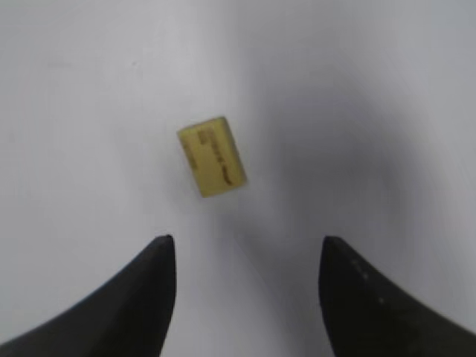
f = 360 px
lateral correction for the yellow eraser:
left
forward TCP travel left to the yellow eraser (meters):
0.054
